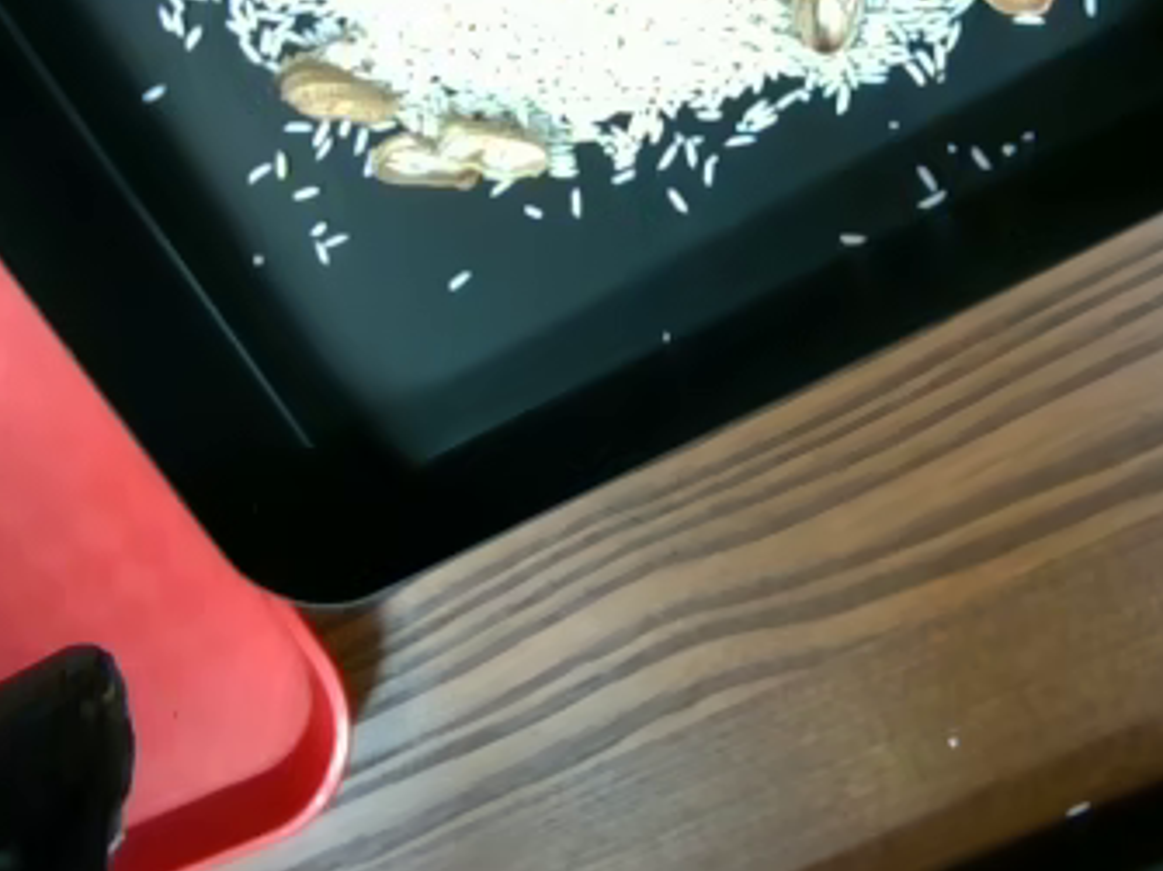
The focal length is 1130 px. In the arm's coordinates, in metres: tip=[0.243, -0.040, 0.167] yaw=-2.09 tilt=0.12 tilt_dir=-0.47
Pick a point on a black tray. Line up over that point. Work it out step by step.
Black tray: pixel (373, 414)
Spot straight below the gripper: (675, 213)
Offset right in the picture ≈ -0.075 m
Offset up in the picture ≈ -0.052 m
Picture right, in the arm's axes = (cos(yaw), sin(yaw)) = (cos(-2.09), sin(-2.09)) = (-0.496, -0.868)
Picture up, in the arm's axes = (-sin(yaw), cos(yaw)) = (0.868, -0.496)
Move = offset right * picture right + offset up * picture up = -0.075 * (-0.496, -0.868) + (-0.052) * (0.868, -0.496) = (-0.008, 0.091) m
Goal = tip + move = (0.243, -0.040) + (-0.008, 0.091) = (0.235, 0.051) m
Length of the move = sqrt((-0.008)^2 + 0.091^2) = 0.091 m
Lined up before moving (within 0.02 m)? 0.091 >= 0.02, so no
